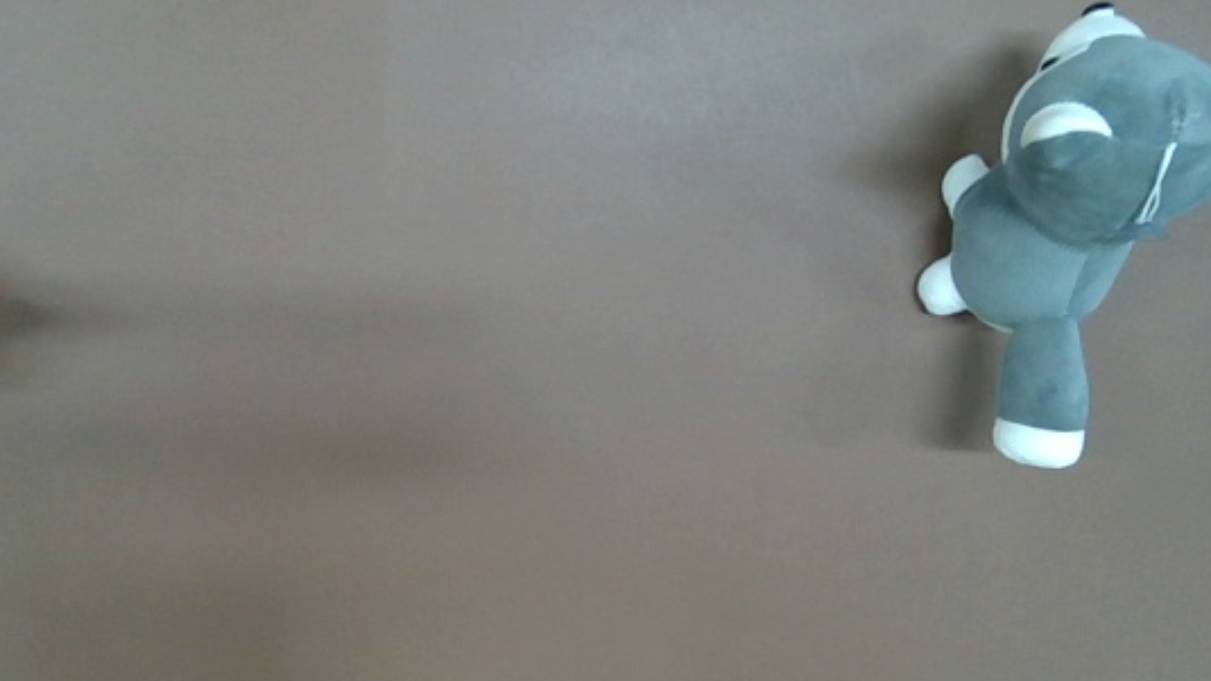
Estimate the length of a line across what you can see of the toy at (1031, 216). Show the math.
Real span ≈ 12.4 cm
Edges: (947, 172), (1121, 264)
Span in pixels = √((1121 - 947)² + (264 - 172)²) = 197 px
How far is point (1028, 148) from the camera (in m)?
0.486
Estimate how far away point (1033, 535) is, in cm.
68.4
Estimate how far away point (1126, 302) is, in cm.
63.6
